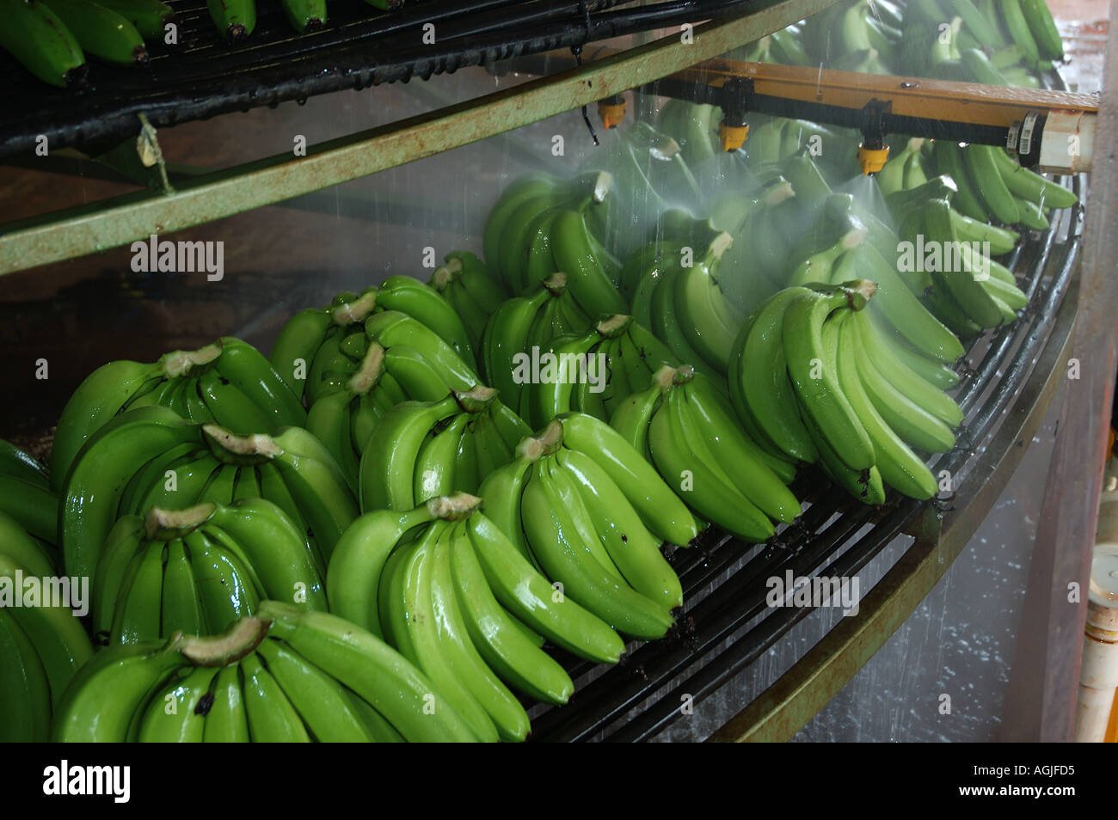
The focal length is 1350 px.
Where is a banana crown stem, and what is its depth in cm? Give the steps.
Position in the image: (224, 642)
Endpoints: (181, 653), (271, 627)
Size in the image = √((271 - 181)² + (653 - 627)²) = 94 px
True size ≈ 6.5 cm
Distance from the camera = focal length · true size / size in the image = 1350 · 6.5 / 94 = 93.4 cm
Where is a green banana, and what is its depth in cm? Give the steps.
Position in the image: (370, 673)
Endpoints: (265, 601), (470, 740)
Size in the image = √((470 - 265)² + (740 - 601)²) = 248 px
True size ≈ 18.2 cm
Distance from the camera = focal length · true size / size in the image = 1350 · 18.2 / 248 = 99.1 cm
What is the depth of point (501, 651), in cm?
111.8
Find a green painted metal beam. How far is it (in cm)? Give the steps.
Position in the image: (908, 571)
Endpoints: (744, 742), (1076, 283)
Size in the image = √((1076 - 744)² + (742 - 283)²) = 566 px
True size ≈ 55.8 cm
Distance from the camera = focal length · true size / size in the image = 1350 · 55.8 / 566 = 133.1 cm
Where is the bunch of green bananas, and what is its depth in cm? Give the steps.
Position in the image: (257, 688)
Endpoints: (66, 692), (439, 688)
Size in the image = √((439 - 66)² + (692 - 688)²) = 373 px
True size ≈ 26.4 cm
Distance from the camera = focal length · true size / size in the image = 1350 · 26.4 / 373 = 95.5 cm
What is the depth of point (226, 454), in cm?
115.3
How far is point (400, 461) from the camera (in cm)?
118.7
